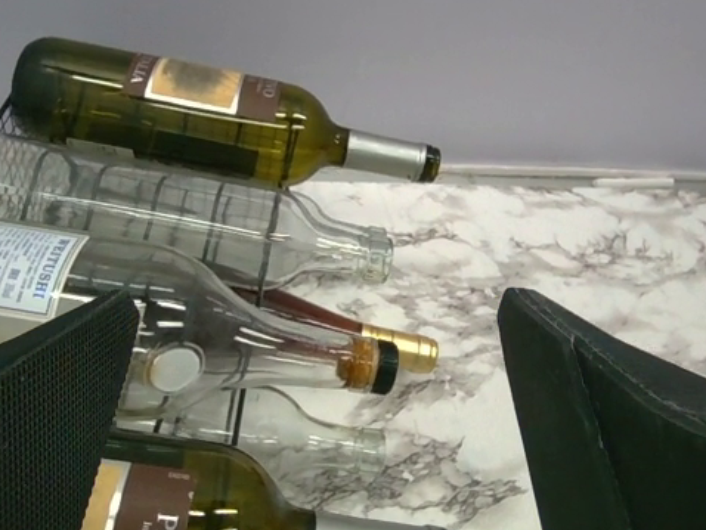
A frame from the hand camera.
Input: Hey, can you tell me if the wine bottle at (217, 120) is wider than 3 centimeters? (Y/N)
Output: Y
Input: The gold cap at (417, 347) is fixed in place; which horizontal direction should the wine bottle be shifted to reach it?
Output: Right
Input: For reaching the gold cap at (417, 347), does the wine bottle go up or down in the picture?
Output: Down
